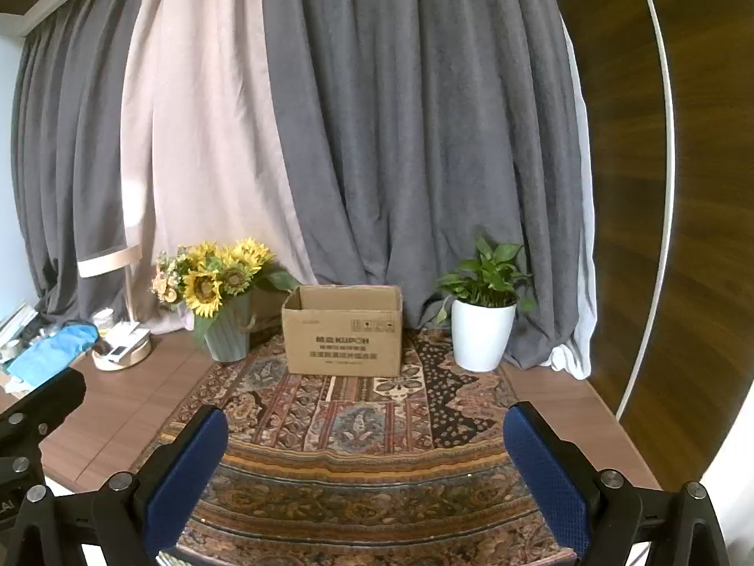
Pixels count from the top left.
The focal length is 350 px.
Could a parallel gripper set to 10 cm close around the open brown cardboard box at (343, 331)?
No
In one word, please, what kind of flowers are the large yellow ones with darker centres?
Sunflowers
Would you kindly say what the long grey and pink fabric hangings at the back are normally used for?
Covering a window
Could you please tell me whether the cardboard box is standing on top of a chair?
No, it isn't.
